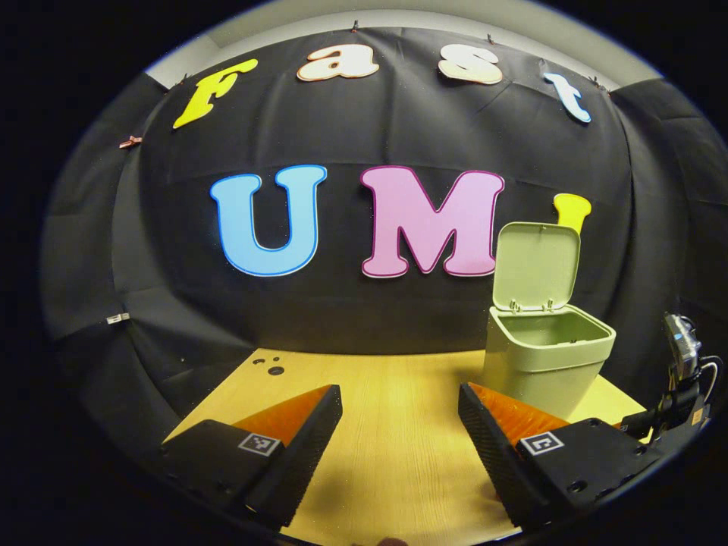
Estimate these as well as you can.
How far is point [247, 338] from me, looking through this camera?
About 722 mm from the camera.
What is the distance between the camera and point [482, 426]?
84 mm, roughly.
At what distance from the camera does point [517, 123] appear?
Looks like 477 mm.
